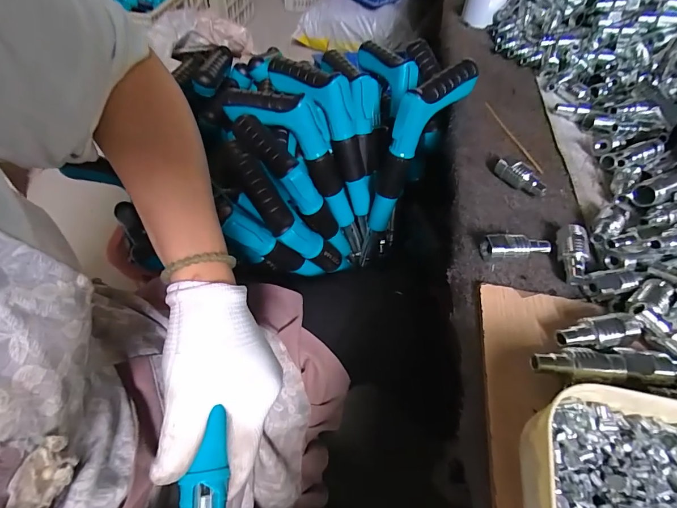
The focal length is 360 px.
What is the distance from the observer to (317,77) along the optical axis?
1.475 feet

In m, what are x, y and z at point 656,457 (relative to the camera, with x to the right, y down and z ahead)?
(0.156, 0.100, 0.178)

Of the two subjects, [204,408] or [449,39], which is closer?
[204,408]

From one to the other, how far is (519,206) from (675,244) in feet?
0.377

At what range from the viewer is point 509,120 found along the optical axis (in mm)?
432

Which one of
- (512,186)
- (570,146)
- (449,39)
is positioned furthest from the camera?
(449,39)

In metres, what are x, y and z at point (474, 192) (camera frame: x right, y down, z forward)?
(0.130, -0.059, 0.349)

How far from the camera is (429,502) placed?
2.190 ft

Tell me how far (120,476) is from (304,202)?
311 mm

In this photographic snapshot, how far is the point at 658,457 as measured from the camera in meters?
0.178

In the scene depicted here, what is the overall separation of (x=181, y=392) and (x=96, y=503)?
3.37 inches

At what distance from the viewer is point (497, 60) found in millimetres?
527

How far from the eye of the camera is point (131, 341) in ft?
1.066

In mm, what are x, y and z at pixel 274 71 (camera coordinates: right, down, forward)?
(-82, -234, 467)

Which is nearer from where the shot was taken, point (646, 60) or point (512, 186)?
point (512, 186)

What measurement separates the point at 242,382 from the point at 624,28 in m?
0.625

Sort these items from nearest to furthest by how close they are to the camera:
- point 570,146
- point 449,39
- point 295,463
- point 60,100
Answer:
1. point 60,100
2. point 570,146
3. point 295,463
4. point 449,39

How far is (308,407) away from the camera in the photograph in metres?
0.418

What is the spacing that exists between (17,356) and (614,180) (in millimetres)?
471

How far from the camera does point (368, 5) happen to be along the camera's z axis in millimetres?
1608

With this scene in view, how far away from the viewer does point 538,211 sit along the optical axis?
339 mm

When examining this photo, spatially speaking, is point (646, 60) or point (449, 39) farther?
point (449, 39)

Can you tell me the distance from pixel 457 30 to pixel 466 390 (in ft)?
1.928
